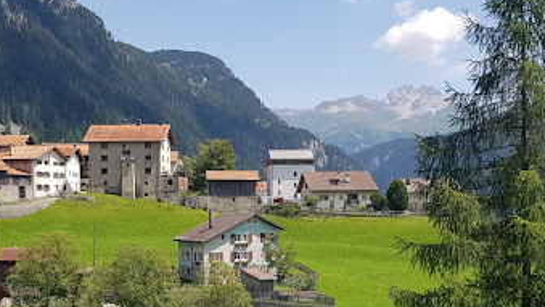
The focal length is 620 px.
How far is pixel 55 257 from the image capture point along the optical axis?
43293mm

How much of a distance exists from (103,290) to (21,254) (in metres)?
11.2

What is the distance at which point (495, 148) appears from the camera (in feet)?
48.1

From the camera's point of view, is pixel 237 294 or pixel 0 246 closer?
pixel 237 294

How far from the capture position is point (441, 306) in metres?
13.8

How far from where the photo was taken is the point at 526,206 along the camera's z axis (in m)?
13.0

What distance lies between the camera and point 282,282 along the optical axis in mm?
61271

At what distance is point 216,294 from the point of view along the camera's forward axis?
121 feet

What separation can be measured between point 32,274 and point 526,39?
3770 centimetres

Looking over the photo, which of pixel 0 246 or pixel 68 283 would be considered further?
pixel 0 246

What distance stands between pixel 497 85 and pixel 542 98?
145 centimetres

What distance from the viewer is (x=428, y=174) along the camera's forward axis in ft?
49.8

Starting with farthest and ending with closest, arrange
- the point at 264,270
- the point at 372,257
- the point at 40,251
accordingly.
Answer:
the point at 372,257 → the point at 264,270 → the point at 40,251

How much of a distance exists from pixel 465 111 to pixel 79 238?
222 feet

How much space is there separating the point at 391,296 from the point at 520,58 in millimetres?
6232

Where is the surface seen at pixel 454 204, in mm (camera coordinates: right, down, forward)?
(3962, 1141, 13575)

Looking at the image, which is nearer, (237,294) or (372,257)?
(237,294)

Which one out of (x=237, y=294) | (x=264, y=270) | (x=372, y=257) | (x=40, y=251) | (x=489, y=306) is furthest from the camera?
(x=372, y=257)

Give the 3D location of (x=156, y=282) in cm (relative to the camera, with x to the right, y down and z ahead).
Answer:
(-724, 806, 3798)

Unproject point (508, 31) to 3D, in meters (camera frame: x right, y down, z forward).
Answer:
(5.33, -2.74, 14.35)

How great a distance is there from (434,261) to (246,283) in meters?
45.0

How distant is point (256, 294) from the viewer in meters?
56.3

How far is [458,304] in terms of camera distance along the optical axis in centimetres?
1322
